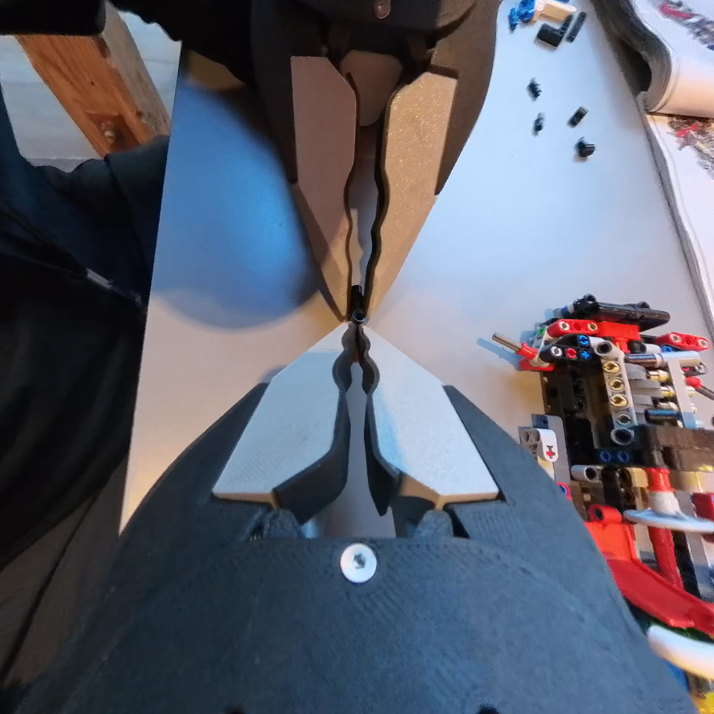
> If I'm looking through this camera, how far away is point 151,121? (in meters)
0.876 metres
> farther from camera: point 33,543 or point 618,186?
Point 618,186
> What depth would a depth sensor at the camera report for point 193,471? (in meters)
0.069 metres
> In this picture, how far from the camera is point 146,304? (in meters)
0.246 metres
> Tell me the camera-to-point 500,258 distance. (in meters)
0.198 metres
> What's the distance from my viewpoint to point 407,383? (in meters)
0.096 metres
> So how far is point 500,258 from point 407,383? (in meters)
0.148 metres
